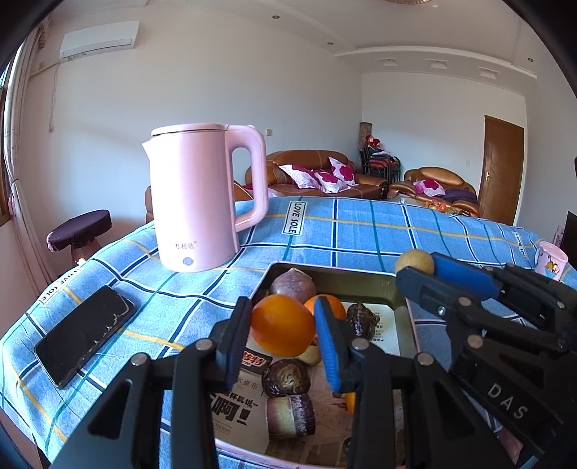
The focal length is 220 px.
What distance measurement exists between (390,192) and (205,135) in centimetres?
332.9

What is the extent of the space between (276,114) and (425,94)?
2.986 m

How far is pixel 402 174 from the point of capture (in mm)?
3592

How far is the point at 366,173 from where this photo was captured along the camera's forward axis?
11.999 ft

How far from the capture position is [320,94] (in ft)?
9.504

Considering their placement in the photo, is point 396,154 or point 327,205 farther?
point 396,154

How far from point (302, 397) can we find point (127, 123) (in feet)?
7.466

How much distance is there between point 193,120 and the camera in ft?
6.083

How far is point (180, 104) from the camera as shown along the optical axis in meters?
1.690

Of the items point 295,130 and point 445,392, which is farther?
point 295,130

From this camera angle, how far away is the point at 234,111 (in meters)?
2.125

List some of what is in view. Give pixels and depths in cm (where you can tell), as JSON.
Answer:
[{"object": "black phone", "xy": [84, 334]}, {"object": "dark wrinkled fruit", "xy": [362, 319], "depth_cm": 18.4}, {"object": "purple-skinned round fruit", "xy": [293, 285], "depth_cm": 21.0}, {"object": "pink kettle", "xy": [202, 198], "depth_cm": 28.6}, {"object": "open tin", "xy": [335, 280], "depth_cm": 23.9}]

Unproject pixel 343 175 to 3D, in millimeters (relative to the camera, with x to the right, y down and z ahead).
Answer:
(850, -995, 2876)

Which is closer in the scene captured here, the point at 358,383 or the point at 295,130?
the point at 358,383

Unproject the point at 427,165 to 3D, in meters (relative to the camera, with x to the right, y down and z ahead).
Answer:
(2.677, -1.510, 3.233)

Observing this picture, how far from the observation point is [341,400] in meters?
0.139

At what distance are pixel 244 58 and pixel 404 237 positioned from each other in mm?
2791

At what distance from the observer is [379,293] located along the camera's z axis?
0.232m
